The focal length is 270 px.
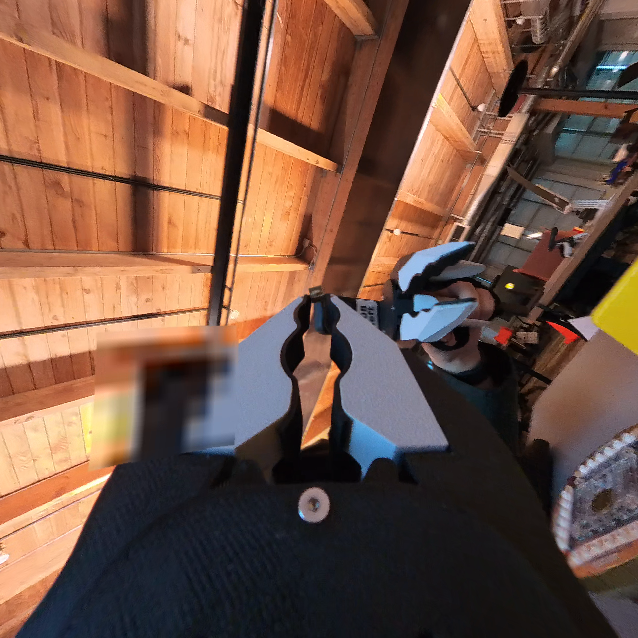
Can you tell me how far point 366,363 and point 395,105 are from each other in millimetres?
3630

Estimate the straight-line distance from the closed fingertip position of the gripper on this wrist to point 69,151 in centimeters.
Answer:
256.9

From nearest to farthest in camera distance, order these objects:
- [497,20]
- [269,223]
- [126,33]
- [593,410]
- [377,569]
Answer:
[377,569] → [593,410] → [126,33] → [269,223] → [497,20]

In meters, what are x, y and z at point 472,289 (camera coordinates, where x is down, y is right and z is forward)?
(-0.029, 0.147, 0.258)

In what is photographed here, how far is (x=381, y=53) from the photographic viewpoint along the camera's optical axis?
2703 millimetres

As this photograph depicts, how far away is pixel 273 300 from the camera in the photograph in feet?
13.045

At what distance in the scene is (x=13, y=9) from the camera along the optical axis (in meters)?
1.394

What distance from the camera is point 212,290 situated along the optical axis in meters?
2.657

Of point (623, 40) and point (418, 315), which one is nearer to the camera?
point (418, 315)

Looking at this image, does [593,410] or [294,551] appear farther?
[593,410]

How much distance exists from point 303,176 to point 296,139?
403mm

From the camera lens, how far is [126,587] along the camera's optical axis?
4.1 centimetres

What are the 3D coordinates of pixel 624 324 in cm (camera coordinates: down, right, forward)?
(0.3, 16.5, 14.5)

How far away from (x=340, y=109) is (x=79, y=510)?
226.11 inches

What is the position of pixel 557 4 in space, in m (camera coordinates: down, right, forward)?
(-4.915, 3.725, 4.188)

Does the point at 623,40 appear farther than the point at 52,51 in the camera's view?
Yes

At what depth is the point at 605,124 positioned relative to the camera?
4.975 metres

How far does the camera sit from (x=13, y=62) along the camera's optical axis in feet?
4.812

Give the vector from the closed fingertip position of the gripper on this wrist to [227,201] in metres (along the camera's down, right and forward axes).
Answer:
(-0.980, -0.775, 2.109)

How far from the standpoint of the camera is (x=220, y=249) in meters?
2.459

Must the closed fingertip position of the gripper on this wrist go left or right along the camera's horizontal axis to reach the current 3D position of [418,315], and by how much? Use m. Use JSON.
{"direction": "right", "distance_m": 0.085}

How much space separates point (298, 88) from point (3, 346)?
132.93 inches

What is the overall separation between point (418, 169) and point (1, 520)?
712.2cm

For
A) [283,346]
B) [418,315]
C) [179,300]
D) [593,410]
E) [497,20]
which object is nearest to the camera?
[283,346]

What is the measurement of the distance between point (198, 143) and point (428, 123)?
13.147ft

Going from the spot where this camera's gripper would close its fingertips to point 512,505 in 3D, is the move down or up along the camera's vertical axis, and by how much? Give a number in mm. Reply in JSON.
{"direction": "down", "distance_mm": 50}

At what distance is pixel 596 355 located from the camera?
0.472 m
